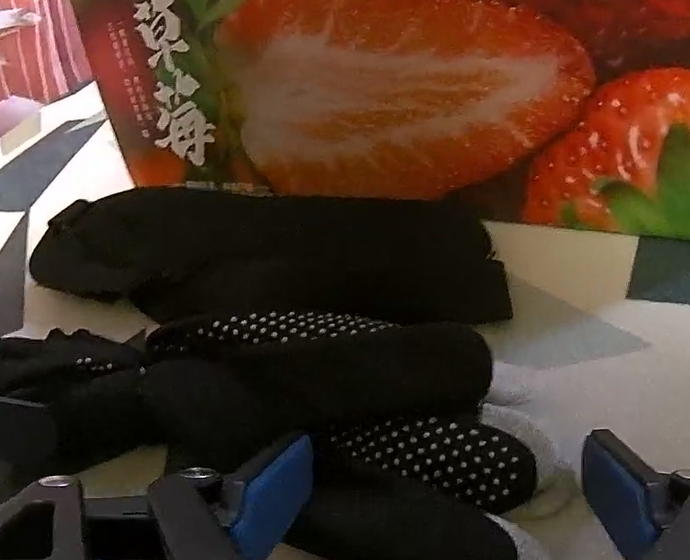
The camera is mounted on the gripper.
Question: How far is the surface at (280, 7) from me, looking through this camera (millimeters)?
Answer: I'd estimate 235 mm.

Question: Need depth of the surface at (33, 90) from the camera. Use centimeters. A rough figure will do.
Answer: The depth is 58 cm.

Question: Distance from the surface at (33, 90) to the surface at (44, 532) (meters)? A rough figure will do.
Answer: ~0.61 m

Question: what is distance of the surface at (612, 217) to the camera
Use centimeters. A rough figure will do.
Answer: 23 cm from the camera.

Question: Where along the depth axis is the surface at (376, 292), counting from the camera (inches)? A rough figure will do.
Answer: Maybe 8 in.

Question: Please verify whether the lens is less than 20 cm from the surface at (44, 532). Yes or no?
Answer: Yes.

